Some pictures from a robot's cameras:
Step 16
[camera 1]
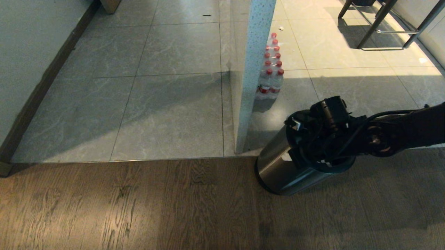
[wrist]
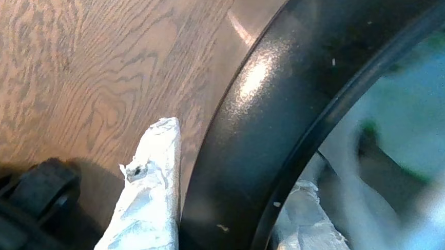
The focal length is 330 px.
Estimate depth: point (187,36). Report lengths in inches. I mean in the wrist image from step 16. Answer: around 19.1 inches
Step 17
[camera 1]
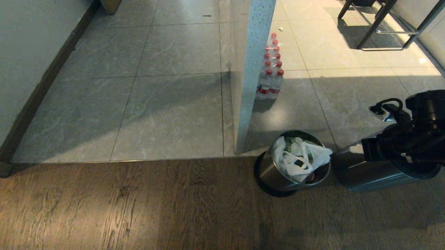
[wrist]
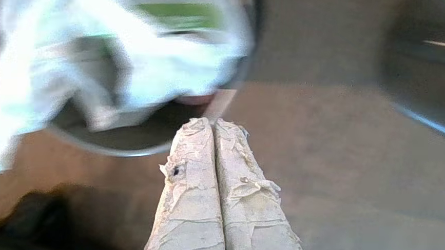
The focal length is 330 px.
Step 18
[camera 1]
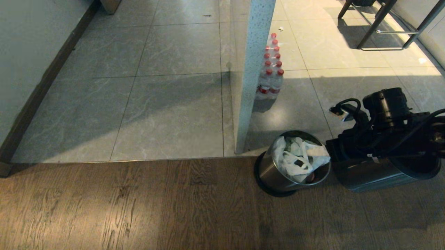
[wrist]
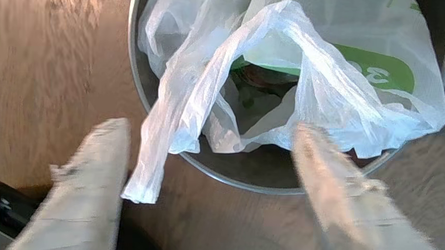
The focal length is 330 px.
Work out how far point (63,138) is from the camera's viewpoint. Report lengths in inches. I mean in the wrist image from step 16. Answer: around 22.2 inches
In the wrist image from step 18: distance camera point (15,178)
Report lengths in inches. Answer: around 28.6 inches
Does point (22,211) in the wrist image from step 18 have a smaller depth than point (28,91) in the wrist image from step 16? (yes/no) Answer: yes
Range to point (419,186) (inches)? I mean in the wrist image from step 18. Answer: around 20.9 inches
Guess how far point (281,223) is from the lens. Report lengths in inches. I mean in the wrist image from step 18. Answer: around 23.6 inches
